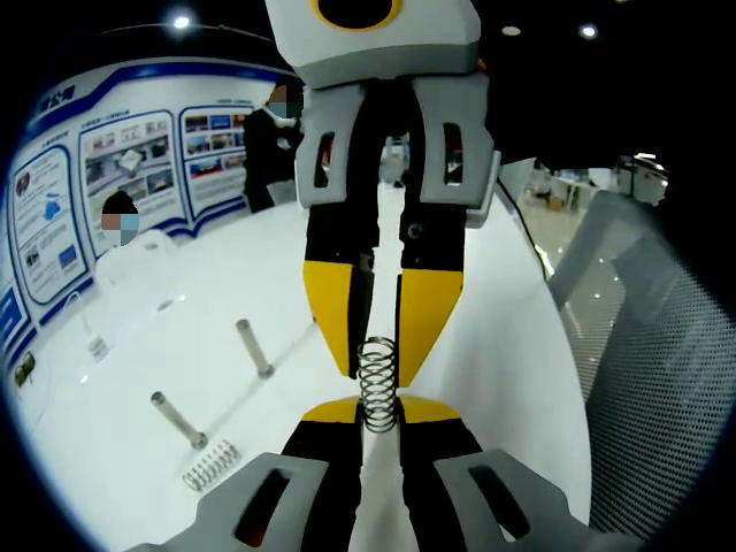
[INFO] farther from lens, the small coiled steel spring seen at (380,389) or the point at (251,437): the point at (251,437)
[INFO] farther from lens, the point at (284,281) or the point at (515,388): the point at (284,281)
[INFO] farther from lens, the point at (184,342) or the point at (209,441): the point at (184,342)
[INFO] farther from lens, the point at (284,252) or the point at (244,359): the point at (284,252)
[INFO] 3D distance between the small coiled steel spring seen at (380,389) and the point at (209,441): 15 cm
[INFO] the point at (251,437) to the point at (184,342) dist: 19 cm
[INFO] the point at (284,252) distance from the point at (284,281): 15 cm
